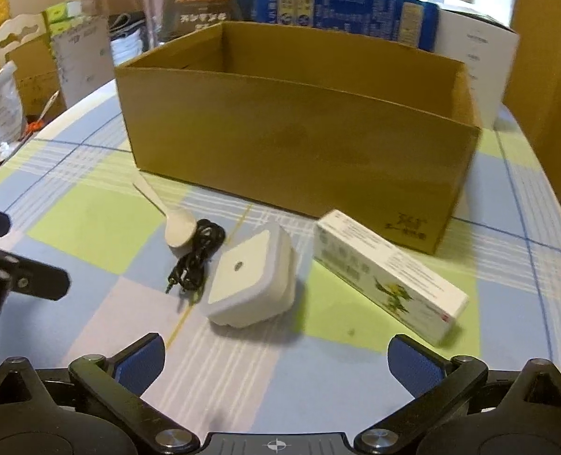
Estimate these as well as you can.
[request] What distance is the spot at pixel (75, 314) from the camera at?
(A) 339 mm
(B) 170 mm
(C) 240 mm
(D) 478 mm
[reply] C
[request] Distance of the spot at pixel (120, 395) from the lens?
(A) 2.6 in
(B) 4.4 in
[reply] A
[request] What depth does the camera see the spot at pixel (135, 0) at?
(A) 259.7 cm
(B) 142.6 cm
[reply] B
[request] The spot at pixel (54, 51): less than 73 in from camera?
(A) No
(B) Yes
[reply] B
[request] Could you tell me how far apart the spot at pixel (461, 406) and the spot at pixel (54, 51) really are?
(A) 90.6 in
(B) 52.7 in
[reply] B
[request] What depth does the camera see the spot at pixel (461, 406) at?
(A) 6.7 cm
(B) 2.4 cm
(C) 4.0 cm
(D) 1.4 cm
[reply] A
